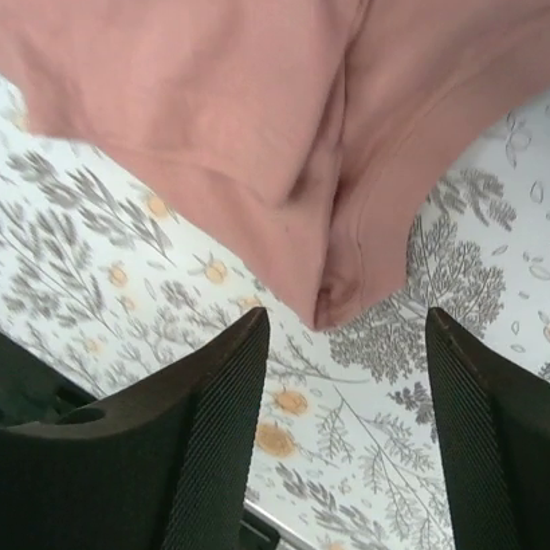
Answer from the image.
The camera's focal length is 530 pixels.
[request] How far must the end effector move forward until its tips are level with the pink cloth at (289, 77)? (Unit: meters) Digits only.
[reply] 0.104
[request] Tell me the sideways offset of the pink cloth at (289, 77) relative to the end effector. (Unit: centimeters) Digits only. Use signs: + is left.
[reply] 2.3
